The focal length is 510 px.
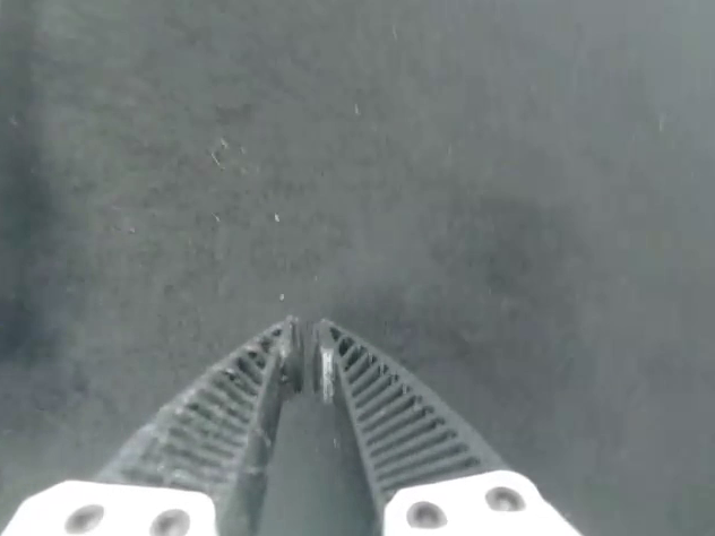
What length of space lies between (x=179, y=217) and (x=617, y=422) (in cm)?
16.8

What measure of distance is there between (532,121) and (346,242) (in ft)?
0.31

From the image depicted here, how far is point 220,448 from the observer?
8.8 cm

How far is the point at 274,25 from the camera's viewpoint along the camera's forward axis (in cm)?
19.5

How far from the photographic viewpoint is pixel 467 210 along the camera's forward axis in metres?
0.19

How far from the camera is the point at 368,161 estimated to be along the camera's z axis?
0.19 m

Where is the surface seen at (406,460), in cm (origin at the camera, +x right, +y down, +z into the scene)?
(0.8, 3.3, 8.8)

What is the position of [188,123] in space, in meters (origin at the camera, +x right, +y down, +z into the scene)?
(-0.059, -0.050, 0.178)

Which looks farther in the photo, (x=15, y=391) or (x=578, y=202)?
(x=578, y=202)

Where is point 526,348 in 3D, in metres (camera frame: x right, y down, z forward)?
(0.060, 0.029, 0.185)

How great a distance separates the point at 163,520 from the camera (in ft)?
0.24

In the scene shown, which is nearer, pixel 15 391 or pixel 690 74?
pixel 15 391

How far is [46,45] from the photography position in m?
0.17

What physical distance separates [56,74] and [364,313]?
133 mm

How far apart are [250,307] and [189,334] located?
0.067 feet

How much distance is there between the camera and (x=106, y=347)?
0.16 metres

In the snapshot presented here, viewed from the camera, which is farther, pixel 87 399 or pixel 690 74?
pixel 690 74

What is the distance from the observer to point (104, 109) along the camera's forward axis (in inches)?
6.83

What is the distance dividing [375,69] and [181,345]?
125mm

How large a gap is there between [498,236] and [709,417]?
0.10 metres

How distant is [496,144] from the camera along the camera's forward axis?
0.20 metres
